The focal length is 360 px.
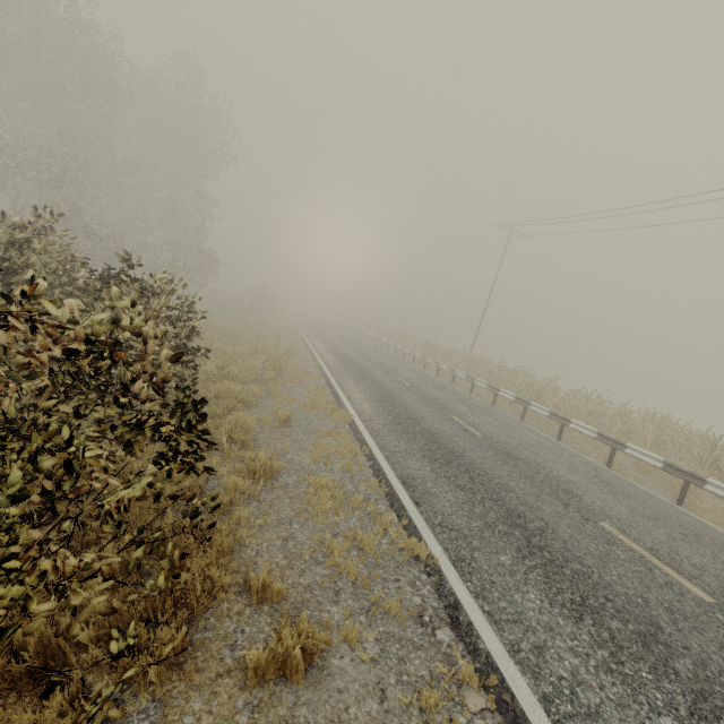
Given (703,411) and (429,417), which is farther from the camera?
(703,411)

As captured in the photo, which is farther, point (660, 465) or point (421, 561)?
point (660, 465)

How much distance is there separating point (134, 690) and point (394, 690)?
204 centimetres

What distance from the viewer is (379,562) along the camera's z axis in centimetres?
461

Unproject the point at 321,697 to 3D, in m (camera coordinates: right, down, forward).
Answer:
(-0.33, 2.72, 2.93)

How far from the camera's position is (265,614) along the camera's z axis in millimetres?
3566

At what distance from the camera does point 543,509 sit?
6.59 m

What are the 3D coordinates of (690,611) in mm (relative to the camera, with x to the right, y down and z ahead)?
(4163, 3160, 4586)

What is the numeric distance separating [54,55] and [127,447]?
2508 cm

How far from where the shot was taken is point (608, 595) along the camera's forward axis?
180 inches

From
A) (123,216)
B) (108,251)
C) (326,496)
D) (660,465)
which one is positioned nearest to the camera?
(326,496)

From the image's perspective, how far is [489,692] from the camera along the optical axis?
3.22 m

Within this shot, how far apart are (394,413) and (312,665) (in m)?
8.11

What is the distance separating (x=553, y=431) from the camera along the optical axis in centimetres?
1439

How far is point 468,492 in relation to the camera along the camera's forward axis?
6723 mm

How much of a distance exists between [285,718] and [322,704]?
1.01ft

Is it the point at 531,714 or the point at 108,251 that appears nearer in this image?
the point at 531,714

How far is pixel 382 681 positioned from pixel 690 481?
31.0 ft

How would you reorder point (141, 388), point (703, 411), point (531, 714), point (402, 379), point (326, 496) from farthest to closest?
point (703, 411), point (402, 379), point (326, 496), point (531, 714), point (141, 388)

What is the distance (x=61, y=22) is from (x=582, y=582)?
30.9 meters

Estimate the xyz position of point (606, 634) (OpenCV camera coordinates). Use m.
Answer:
(2.68, 2.98, 3.96)

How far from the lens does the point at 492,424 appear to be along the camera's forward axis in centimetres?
1221
